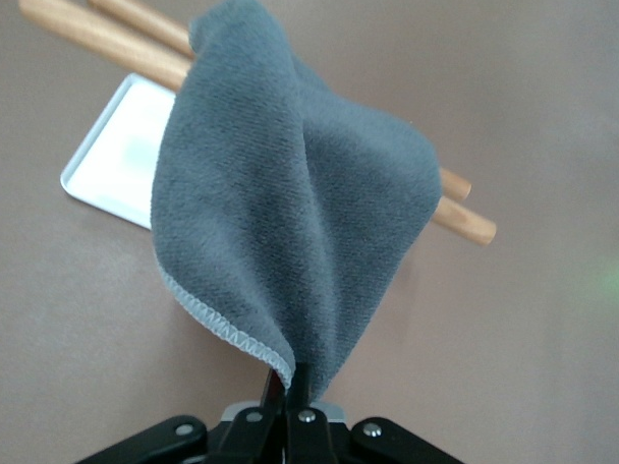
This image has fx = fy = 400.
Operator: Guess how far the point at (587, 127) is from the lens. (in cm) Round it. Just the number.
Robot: 48
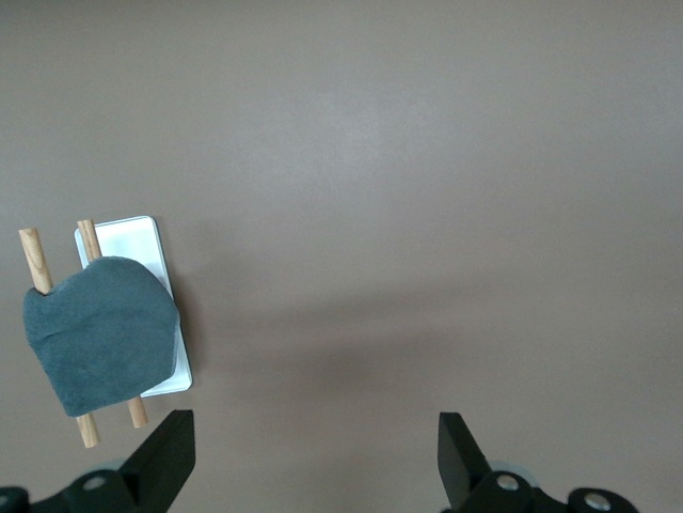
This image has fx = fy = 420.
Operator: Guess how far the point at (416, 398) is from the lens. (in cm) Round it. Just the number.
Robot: 56
